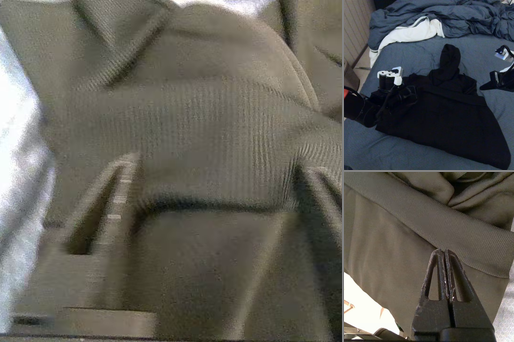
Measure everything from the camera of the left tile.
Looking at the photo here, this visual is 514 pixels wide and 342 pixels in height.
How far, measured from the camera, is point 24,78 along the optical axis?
0.15 meters

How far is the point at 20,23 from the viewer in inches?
5.72

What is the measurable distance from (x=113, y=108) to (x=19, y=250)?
0.232 feet

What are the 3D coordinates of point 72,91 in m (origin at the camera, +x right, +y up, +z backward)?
(-0.045, 0.036, -0.144)

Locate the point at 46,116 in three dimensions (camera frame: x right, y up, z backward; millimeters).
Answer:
(-56, 25, -144)

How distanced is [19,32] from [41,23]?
1.1 centimetres

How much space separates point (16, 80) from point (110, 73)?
0.04 m

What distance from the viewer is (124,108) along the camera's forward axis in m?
0.14

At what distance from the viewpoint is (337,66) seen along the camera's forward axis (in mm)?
182

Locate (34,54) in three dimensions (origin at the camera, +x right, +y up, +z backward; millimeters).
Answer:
(-62, 54, -146)

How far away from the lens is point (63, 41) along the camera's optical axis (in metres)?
0.15

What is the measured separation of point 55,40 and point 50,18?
1.2 centimetres

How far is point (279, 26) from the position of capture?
0.18 metres

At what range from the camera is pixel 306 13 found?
18.1 cm

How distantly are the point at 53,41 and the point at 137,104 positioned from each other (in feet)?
0.17

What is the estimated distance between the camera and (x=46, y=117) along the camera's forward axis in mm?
144

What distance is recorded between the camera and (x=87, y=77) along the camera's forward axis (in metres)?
0.14
